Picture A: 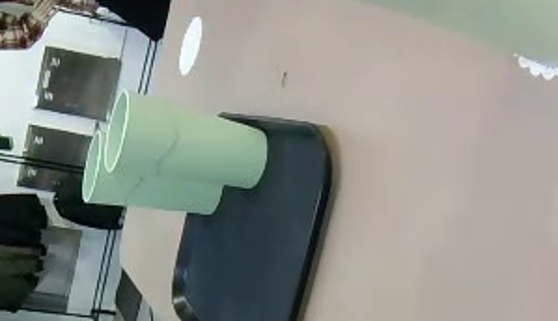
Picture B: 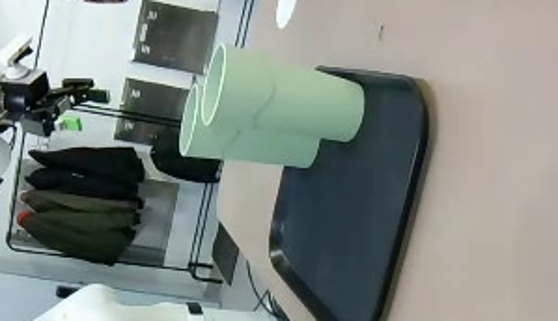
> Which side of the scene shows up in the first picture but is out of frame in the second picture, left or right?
right
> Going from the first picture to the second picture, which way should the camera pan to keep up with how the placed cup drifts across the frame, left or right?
right
